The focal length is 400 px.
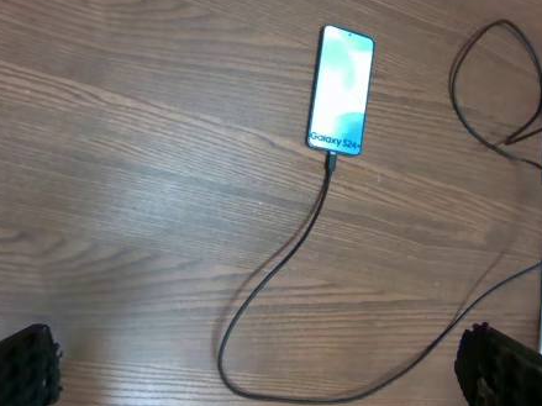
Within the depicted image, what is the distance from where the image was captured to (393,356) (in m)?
0.55

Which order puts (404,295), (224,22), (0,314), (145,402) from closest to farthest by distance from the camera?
1. (0,314)
2. (145,402)
3. (224,22)
4. (404,295)

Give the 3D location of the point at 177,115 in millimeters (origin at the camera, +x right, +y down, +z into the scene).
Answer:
(-105, -97, 441)

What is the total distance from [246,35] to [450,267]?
41.9cm

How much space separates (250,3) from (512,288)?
0.56m

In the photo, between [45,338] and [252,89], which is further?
[252,89]

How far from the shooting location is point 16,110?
1.259 feet

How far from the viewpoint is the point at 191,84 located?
448mm

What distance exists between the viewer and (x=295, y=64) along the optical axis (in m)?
0.49

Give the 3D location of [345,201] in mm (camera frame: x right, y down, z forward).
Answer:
(94, -2, 519)

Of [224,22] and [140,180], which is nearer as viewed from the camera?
[140,180]

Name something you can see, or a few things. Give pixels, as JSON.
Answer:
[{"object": "cable", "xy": [333, 401]}]

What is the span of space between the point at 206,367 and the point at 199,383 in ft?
0.06

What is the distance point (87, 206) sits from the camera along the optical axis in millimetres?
407

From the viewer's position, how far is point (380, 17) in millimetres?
542

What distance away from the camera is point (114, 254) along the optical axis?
416 millimetres

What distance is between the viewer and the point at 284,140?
1.603ft

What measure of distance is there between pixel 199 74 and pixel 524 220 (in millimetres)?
535
